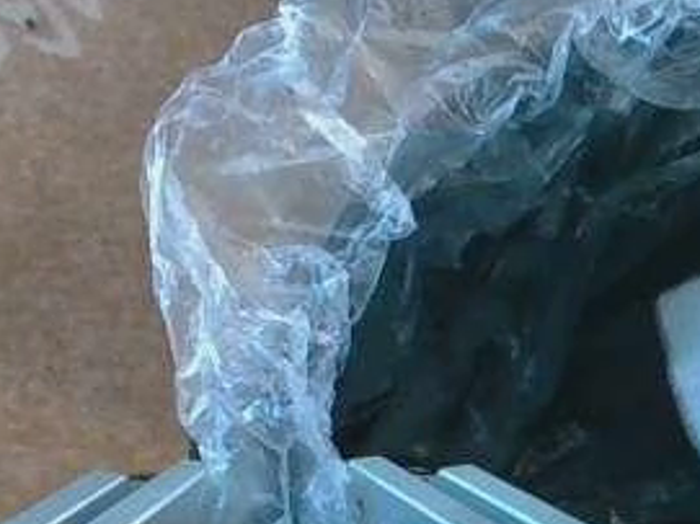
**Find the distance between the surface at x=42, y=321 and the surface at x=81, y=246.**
0.057 m

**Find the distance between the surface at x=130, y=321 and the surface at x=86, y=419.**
0.067 m

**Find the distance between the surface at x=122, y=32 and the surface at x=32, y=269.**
0.214 m

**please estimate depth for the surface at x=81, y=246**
0.551 m

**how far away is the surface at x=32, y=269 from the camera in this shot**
0.523 m

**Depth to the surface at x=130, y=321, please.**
0.543 m

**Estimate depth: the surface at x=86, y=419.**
0.496 m

